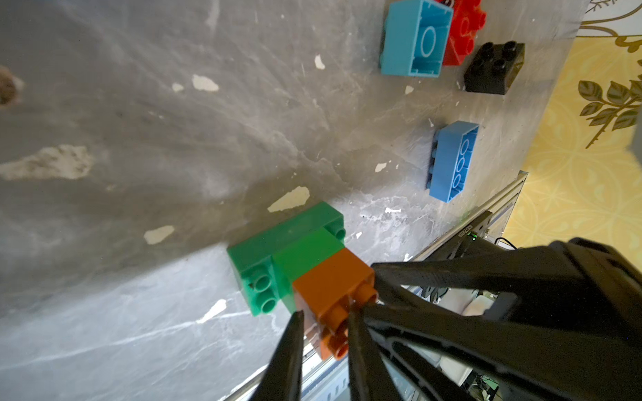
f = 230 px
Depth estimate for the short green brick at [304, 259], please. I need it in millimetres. Roughly 108 mm
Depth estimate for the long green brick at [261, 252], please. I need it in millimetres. Roughly 114 mm
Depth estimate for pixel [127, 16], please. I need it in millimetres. Roughly 67 mm
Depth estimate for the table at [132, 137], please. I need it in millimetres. Roughly 78 mm
